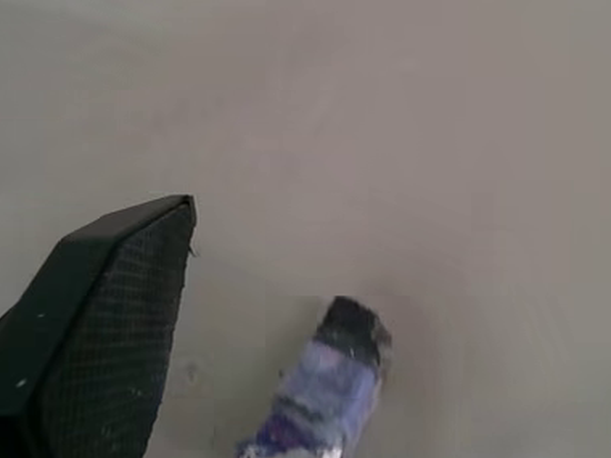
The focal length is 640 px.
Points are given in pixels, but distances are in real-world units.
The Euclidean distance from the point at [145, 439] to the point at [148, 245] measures 2.4 cm.
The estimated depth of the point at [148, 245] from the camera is 8.5 cm.
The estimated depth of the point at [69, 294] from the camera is 6.9 cm.
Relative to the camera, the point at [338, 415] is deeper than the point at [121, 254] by 5.9 cm.
